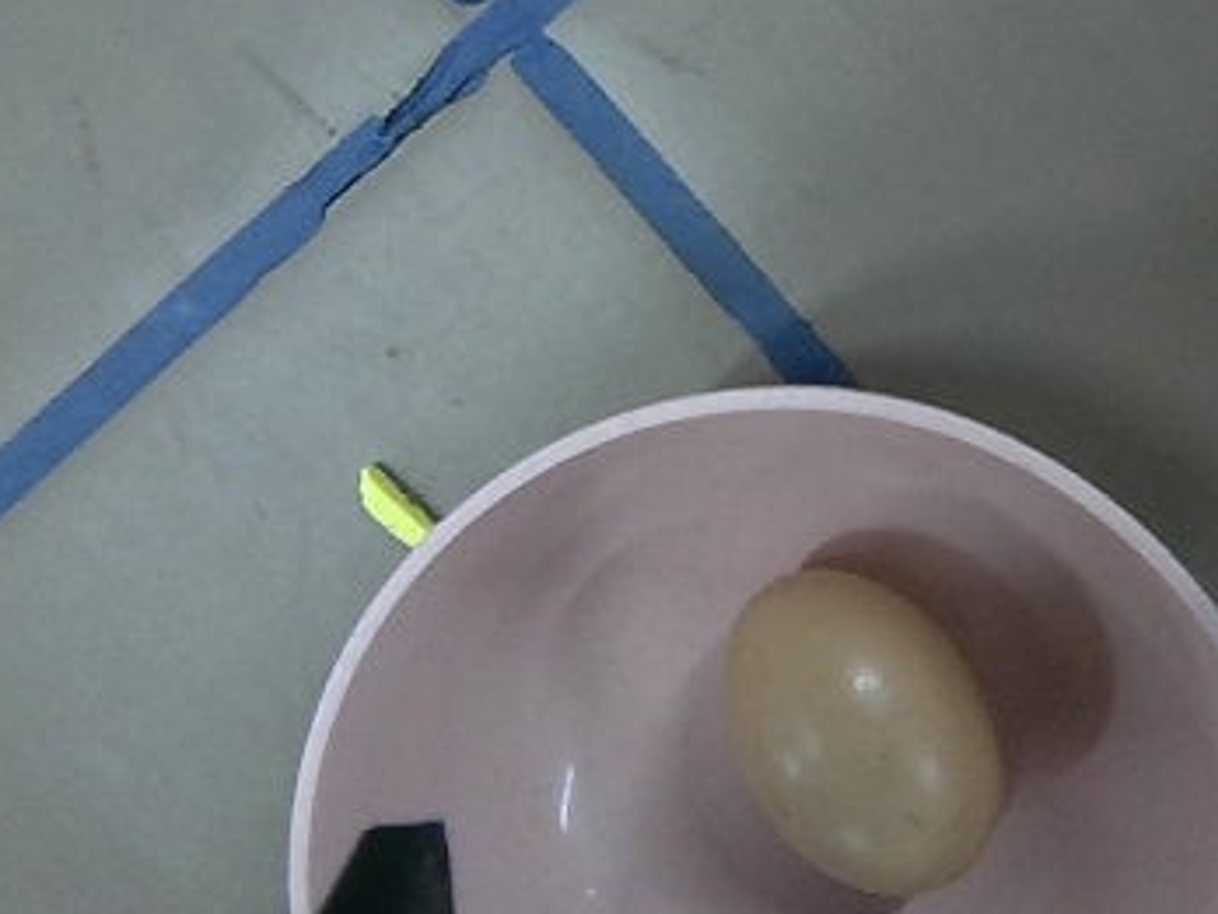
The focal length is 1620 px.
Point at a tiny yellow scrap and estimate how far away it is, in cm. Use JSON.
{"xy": [386, 499], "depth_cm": 28.9}
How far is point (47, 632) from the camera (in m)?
0.294
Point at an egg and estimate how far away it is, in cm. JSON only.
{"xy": [859, 730], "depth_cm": 25.4}
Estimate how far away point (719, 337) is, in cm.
28.4
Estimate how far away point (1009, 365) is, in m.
0.282
